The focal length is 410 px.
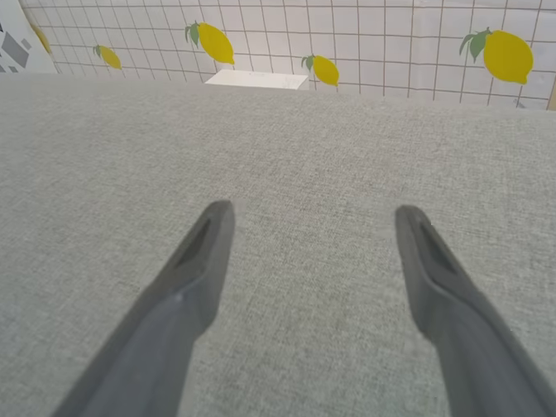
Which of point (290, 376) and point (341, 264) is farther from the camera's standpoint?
point (341, 264)

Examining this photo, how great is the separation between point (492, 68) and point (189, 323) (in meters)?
0.764

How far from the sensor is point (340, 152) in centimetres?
23.1

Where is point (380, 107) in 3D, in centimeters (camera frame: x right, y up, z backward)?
(7.1, 7.0, -27.4)

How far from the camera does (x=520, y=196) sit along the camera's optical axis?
18.3 centimetres

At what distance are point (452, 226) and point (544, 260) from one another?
3.6 cm

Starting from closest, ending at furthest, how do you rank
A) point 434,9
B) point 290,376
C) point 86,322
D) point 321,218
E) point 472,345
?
point 472,345 < point 290,376 < point 86,322 < point 321,218 < point 434,9

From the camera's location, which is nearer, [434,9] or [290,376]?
[290,376]

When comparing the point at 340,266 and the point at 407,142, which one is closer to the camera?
the point at 340,266

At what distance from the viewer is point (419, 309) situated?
8.6cm

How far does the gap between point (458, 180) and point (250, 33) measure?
2.454 feet

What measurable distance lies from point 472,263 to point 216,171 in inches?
5.46

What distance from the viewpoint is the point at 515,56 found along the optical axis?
651mm

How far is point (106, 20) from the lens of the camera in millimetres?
979

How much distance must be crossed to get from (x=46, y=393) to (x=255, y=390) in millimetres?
71

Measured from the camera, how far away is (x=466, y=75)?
2.322 feet

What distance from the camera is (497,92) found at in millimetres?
702

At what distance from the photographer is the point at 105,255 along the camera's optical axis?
0.190m

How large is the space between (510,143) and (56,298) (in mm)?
237

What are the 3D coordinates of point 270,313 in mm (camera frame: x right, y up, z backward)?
(-2, -38, -154)

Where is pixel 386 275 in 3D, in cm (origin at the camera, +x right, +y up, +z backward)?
(4.3, -2.6, -15.9)

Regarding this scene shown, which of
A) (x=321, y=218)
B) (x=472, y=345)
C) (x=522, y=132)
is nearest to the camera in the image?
(x=472, y=345)

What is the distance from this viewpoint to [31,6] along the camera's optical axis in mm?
1049
